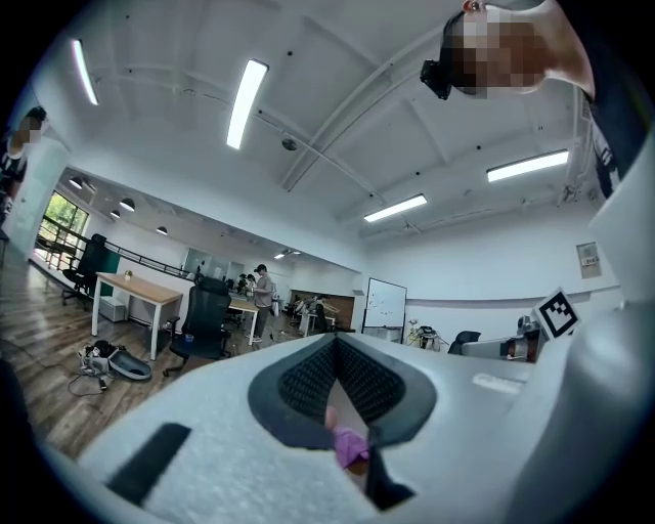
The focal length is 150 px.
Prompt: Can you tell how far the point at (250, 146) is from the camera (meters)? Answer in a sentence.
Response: The distance from the camera to the point at (250, 146) is 2.447m.

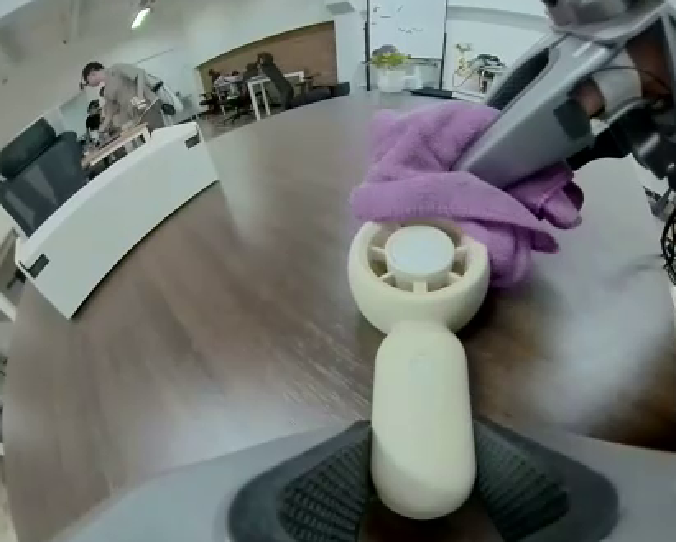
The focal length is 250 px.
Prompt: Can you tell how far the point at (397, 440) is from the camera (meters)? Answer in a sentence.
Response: The distance from the camera to the point at (397, 440) is 0.073m.

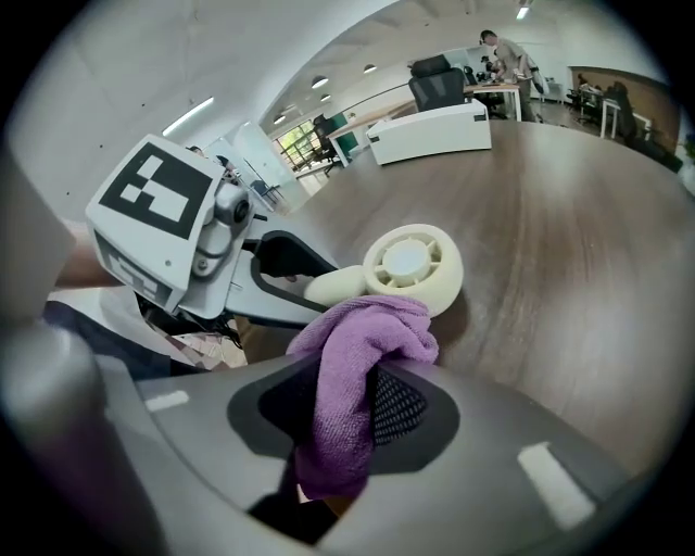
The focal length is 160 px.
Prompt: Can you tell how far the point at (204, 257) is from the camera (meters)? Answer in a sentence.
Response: The distance from the camera to the point at (204, 257) is 0.086m.

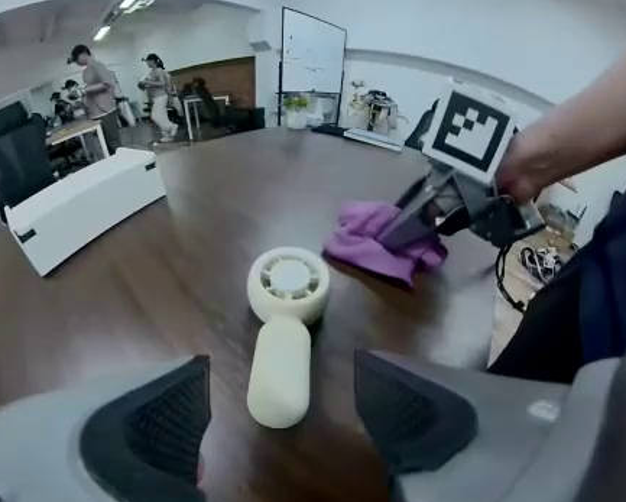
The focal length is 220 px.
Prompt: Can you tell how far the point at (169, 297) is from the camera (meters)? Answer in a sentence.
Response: The distance from the camera to the point at (169, 297) is 0.191m.

